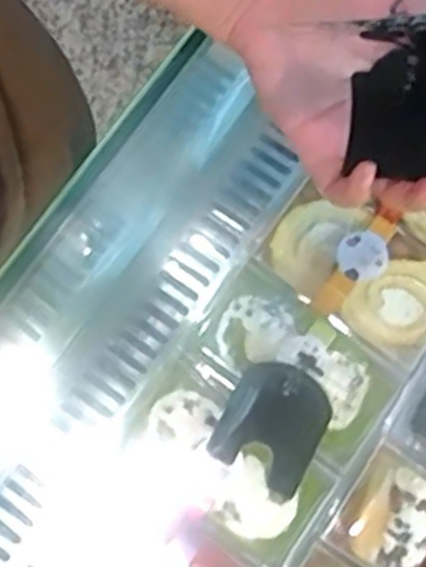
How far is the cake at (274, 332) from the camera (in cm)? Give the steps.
Edge pixels: (211, 311), (376, 423)
Actual size ≈ 14.8 cm
Size in pixels = √((376 - 211)² + (423 - 311)²) = 199 px
Focal length ≈ 850 px
Depth = focal length × actual size / size in pixels = 850 × 14.8 / 199 = 63.2 cm
